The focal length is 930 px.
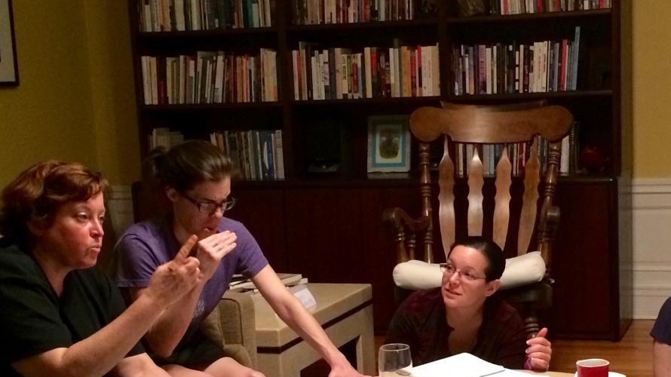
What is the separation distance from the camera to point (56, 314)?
1849 mm

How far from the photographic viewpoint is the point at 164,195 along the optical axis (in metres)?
2.53

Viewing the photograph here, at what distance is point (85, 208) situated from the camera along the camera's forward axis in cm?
190

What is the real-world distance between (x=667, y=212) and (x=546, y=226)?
982 mm

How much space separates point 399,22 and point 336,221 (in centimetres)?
95

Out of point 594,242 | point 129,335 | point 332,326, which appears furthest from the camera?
point 594,242

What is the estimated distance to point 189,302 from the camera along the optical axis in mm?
2269

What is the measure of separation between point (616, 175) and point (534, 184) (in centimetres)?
43

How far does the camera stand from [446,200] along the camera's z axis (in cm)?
382

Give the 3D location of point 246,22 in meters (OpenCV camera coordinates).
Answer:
(-0.41, -0.78, 4.51)

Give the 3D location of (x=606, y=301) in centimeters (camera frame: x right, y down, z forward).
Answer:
(118, 49, 395)

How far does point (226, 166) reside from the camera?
95.1 inches

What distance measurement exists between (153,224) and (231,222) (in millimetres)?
274

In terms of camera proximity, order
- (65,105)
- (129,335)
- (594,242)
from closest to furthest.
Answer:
(129,335)
(594,242)
(65,105)

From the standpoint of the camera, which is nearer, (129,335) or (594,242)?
(129,335)

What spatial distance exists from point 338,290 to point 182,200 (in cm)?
90

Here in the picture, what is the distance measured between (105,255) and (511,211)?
2238 mm

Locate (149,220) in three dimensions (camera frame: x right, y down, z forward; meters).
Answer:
(-0.50, 0.09, 2.57)

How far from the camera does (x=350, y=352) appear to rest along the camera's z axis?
332 centimetres

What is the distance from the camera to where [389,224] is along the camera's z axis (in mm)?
3693

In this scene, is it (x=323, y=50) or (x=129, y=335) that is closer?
(x=129, y=335)

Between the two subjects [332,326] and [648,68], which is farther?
[648,68]

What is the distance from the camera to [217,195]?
2413mm
